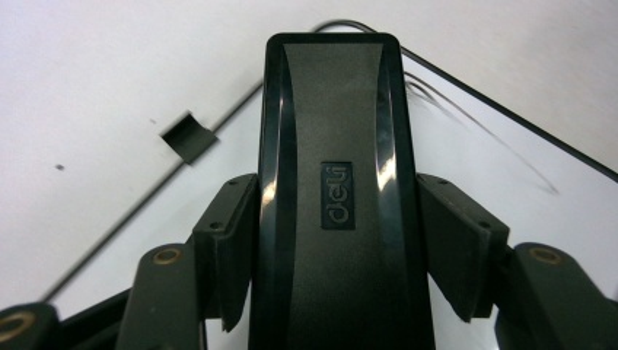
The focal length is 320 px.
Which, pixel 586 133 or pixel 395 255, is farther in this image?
pixel 586 133

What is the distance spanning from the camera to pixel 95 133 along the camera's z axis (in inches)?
5.59

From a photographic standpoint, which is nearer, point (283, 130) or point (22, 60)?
point (283, 130)

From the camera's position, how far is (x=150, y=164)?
0.137 metres

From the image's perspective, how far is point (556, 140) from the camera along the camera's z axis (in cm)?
13.5

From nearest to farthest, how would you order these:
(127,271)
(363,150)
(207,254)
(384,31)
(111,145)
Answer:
(207,254) → (363,150) → (127,271) → (111,145) → (384,31)

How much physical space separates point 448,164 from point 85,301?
15.0 cm

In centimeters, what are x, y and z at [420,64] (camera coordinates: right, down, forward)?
(5.2, -5.2, 14.8)

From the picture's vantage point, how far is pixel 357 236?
0.263 feet

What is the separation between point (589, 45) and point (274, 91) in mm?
166

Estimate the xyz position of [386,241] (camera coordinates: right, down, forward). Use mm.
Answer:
(20, 17, 80)

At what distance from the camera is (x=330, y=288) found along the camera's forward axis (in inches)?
2.98

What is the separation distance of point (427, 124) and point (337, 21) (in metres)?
0.073

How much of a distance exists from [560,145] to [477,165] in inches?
1.52

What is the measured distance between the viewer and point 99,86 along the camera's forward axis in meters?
0.151

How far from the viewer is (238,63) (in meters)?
0.154

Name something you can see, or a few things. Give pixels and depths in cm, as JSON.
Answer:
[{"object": "black eraser", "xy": [335, 197], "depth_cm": 8.4}]

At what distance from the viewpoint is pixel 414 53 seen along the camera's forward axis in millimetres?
155
